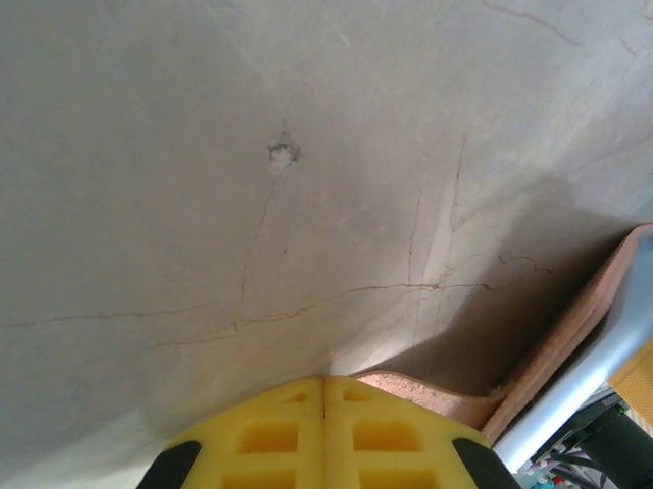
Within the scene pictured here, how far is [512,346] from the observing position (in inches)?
5.80

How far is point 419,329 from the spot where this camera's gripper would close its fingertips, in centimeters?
2.9

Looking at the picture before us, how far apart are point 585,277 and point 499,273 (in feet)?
0.193

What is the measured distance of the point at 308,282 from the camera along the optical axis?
0.068 m

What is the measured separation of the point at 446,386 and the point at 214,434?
9.8cm

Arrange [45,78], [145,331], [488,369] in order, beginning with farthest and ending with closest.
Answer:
[488,369], [145,331], [45,78]

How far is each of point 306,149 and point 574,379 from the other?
0.115 metres

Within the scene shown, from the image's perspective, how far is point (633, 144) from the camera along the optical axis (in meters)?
0.093

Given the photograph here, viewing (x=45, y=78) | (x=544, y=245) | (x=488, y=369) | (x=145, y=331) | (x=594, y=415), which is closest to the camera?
(x=45, y=78)

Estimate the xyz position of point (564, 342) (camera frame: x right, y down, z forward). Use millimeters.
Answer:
(72, 29, 117)

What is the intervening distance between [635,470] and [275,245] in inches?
20.18

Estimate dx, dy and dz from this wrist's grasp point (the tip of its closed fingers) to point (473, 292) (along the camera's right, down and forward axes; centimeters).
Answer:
(3.8, -2.3, 0.9)

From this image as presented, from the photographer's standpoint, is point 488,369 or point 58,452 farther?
point 488,369

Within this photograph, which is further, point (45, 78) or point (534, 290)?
point (534, 290)

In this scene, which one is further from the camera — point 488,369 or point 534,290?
point 488,369

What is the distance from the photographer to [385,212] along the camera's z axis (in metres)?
0.066

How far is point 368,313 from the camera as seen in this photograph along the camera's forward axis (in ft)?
0.274

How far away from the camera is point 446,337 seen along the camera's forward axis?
0.112 meters

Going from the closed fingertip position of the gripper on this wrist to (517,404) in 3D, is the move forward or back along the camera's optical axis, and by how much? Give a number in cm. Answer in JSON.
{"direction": "forward", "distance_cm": 2.9}

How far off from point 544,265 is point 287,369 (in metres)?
0.079

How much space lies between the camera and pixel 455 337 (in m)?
0.115

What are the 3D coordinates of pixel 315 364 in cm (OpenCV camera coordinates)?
(-0.1, 2.5, 8.6)

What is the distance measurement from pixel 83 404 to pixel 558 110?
0.093 meters

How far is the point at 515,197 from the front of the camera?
0.083m

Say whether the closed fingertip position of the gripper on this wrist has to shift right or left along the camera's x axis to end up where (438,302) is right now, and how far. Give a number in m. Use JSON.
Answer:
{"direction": "right", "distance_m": 0.027}

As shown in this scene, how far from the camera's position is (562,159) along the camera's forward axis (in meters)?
0.082

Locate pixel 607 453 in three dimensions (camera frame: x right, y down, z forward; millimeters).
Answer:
(299, 217, 414)
